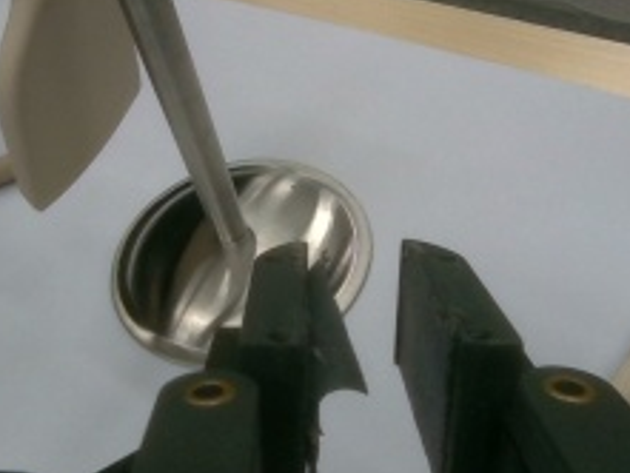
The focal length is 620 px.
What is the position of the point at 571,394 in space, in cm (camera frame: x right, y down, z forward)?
(3.0, 1.8, 7.2)

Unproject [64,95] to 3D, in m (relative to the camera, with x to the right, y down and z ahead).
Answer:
(-0.107, -0.060, 0.263)

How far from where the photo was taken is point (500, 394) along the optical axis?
75 millimetres

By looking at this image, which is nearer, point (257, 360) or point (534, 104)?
point (257, 360)

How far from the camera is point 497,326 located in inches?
3.07

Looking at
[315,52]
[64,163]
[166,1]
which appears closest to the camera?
[166,1]

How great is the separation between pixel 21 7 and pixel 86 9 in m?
0.030

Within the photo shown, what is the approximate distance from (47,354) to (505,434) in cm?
30.3

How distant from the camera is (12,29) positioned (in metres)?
0.233

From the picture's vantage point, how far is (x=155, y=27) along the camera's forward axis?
0.236 meters

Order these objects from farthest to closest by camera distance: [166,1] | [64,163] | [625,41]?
[625,41] > [64,163] > [166,1]

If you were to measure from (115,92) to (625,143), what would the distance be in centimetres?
29.0

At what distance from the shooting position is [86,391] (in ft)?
1.012

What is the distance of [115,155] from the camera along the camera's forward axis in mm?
423

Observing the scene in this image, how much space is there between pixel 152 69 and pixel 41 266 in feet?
0.570

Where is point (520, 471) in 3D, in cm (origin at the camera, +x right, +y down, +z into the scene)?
(2.4, 2.7, 7.2)

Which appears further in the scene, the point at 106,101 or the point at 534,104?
the point at 534,104

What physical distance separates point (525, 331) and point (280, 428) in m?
0.249

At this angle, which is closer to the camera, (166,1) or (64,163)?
(166,1)

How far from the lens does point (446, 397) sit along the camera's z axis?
0.078 m

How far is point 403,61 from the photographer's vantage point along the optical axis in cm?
45.0

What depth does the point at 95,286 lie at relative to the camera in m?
0.351

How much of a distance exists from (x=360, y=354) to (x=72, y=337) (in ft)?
0.511
